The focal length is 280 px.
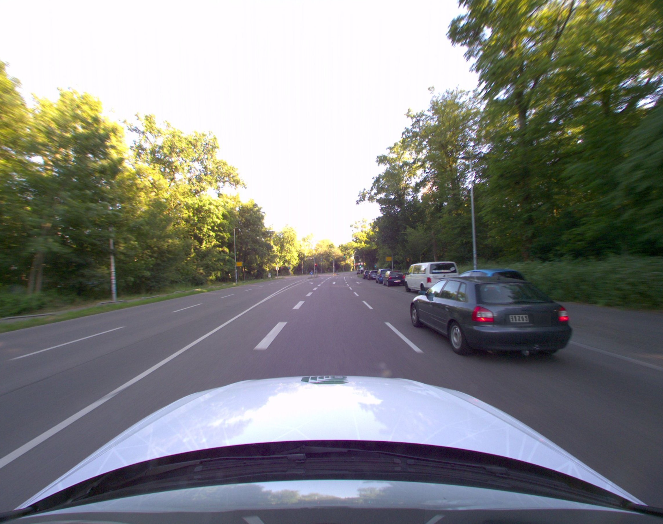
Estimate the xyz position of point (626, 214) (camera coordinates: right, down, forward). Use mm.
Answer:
(9365, -1480, 9360)

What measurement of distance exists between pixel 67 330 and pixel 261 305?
21.8ft

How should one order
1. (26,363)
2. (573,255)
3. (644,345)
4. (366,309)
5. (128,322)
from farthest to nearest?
(573,255), (366,309), (128,322), (644,345), (26,363)

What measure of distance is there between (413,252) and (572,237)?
21590 millimetres

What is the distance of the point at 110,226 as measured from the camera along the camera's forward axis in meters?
17.1

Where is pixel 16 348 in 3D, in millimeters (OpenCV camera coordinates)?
(-6909, 1869, 5812)

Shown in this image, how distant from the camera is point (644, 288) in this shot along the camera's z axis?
896 cm

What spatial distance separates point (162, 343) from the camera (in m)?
5.91

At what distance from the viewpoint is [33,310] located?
12517 millimetres

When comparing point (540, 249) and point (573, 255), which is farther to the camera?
point (540, 249)

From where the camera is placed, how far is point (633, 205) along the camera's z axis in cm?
979

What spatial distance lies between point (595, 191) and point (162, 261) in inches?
1075

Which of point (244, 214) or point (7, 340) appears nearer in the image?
point (7, 340)

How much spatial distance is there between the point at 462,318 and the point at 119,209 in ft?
59.6

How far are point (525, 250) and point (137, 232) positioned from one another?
24979mm

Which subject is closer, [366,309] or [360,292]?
[366,309]

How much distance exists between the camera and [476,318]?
14.6ft

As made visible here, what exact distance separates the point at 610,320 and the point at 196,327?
11.4 metres

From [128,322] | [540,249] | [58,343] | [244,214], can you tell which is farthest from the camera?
[244,214]

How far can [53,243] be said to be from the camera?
12.4 meters

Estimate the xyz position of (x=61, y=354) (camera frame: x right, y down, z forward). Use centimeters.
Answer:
(-522, 177, 516)

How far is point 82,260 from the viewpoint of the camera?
15475 mm

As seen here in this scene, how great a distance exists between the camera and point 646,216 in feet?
29.5
